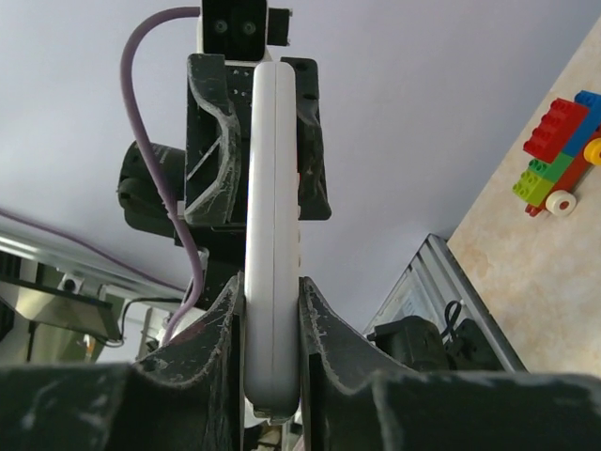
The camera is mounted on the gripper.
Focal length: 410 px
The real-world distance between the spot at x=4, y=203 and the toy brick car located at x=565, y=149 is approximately 84.7 centimeters.
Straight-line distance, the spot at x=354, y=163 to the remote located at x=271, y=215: 55.8 centimeters.
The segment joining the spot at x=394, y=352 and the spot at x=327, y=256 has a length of 32.6 centimeters.
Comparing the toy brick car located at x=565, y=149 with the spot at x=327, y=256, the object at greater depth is the spot at x=327, y=256.
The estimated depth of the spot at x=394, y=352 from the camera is 44.3 centimeters.
